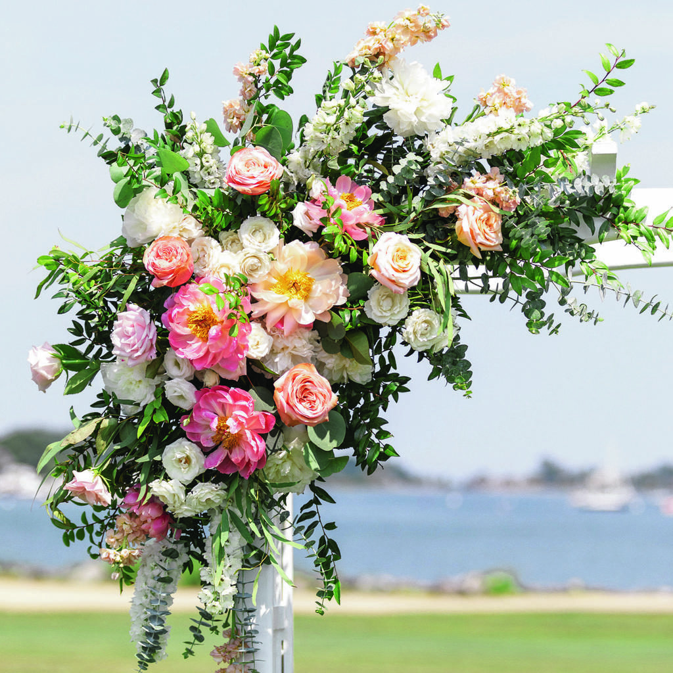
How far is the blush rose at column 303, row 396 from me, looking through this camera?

153.6 centimetres.

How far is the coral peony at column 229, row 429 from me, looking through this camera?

154.4 centimetres.

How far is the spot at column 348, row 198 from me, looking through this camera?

159.2 centimetres.

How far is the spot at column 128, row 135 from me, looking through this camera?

162.9 centimetres.

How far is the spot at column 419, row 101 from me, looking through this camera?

159.6 centimetres.

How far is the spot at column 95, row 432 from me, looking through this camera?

162.8 centimetres.

